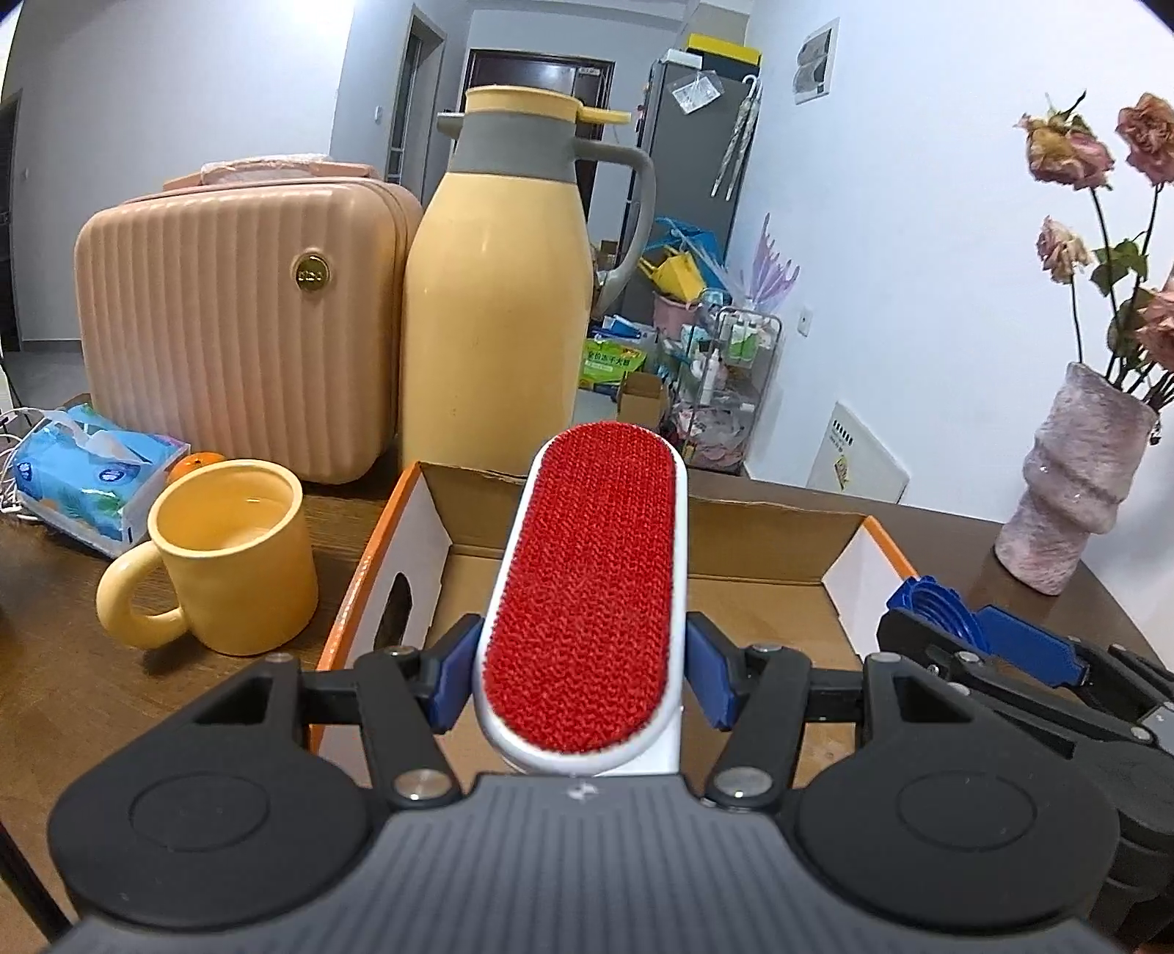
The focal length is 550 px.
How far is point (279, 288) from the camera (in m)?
0.314
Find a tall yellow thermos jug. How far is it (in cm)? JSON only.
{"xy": [503, 289], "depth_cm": 33.4}
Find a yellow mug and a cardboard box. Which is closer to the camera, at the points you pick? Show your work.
Yellow mug: at (271, 594), depth ≈ 25.7 cm
Cardboard box: at (642, 398), depth ≈ 207.5 cm
Comparison: 25.7 < 207.5
Closer to the camera: yellow mug
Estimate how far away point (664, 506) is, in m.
0.167
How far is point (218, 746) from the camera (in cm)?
5.7
